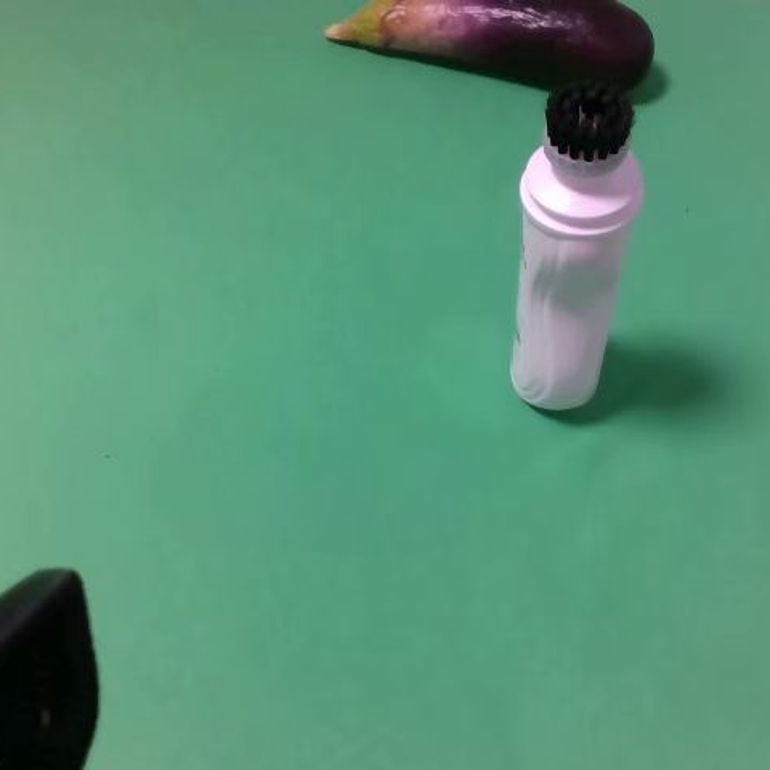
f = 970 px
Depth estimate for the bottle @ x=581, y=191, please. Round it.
30 centimetres
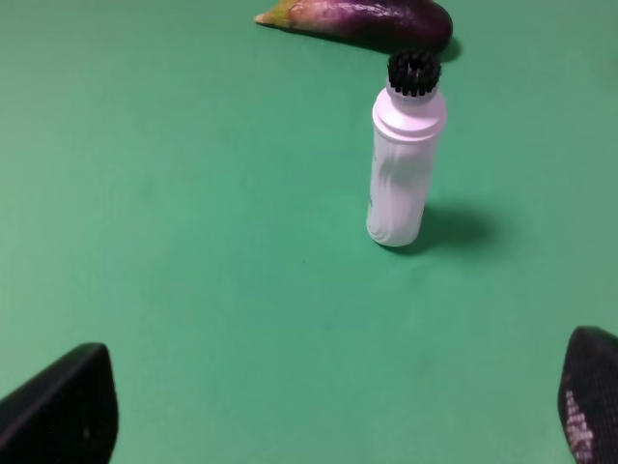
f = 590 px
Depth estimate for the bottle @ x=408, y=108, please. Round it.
30 centimetres
